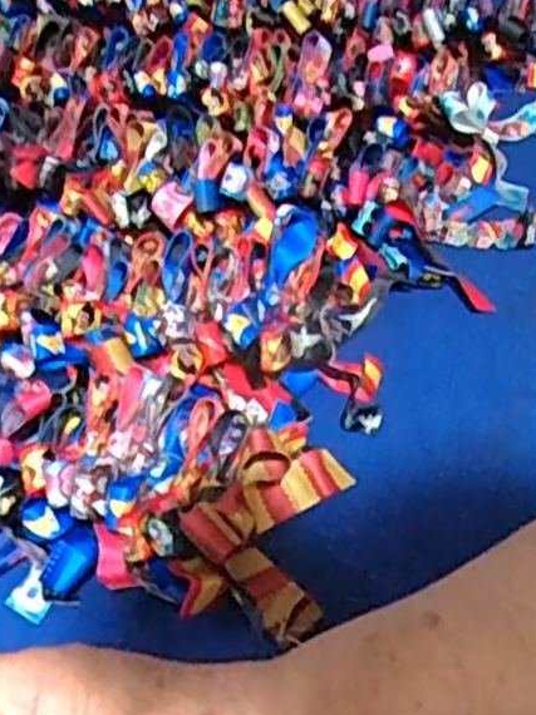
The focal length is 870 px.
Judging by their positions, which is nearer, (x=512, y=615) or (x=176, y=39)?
(x=512, y=615)

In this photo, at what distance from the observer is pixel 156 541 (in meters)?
0.387

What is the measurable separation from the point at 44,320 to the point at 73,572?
0.155m

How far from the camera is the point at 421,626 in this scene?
324 mm

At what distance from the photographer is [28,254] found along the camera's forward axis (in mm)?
538

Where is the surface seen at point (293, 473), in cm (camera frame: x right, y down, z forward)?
(1.3, 6.0, 44.8)

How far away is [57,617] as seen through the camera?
0.407 meters

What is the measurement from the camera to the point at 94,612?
1.347 feet

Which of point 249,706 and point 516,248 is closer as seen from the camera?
point 249,706

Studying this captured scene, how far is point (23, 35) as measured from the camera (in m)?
0.714

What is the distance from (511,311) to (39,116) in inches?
14.16

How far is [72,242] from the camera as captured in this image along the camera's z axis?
1.727 feet

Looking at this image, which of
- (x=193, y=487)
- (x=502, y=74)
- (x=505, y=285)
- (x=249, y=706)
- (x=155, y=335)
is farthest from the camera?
(x=502, y=74)

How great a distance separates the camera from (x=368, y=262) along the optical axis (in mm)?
552

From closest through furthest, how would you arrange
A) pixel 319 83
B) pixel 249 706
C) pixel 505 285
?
pixel 249 706, pixel 505 285, pixel 319 83

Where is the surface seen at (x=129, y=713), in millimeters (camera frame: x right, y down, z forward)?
(-45, 115, 281)

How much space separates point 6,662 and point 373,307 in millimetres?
314

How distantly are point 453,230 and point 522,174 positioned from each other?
2.62 inches

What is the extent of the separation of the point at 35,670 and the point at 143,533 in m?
0.102

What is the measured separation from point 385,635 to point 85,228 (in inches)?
13.69

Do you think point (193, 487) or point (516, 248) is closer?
point (193, 487)

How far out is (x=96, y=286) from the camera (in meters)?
0.520

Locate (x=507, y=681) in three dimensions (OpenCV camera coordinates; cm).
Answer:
(8.9, 12.0, 32.2)
